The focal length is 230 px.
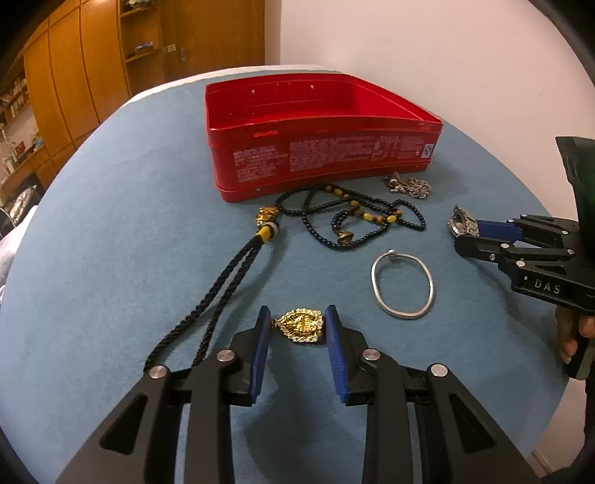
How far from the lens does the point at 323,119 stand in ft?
0.494

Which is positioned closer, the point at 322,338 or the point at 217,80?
the point at 322,338

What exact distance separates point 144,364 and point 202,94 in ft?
1.974

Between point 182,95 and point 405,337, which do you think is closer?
point 405,337

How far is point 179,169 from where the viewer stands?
21.8 centimetres

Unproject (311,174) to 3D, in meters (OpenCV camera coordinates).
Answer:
(0.013, -0.068, 0.190)

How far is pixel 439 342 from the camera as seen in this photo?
115 mm

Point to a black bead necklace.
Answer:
(349, 219)

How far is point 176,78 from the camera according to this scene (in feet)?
5.208

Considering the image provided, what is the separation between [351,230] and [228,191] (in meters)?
0.102

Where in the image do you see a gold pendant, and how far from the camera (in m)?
(301, 327), 0.119 m

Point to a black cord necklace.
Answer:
(215, 290)

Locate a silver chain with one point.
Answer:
(411,186)

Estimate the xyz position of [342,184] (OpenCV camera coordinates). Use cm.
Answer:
(4.3, -6.5, 20.4)

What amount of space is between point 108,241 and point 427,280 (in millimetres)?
269

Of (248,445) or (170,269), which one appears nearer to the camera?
(248,445)

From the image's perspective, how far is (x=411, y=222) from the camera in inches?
6.98

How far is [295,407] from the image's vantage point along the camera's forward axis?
0.096 meters

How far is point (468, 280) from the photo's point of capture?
0.468 feet

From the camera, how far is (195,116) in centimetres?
33.0

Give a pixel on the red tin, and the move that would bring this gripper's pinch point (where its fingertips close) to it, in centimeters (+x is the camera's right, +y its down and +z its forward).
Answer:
(323, 160), offset (2.3, -11.3, 5.1)

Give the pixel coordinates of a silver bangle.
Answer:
[403, 290]

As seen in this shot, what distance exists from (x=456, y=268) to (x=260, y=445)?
0.591ft
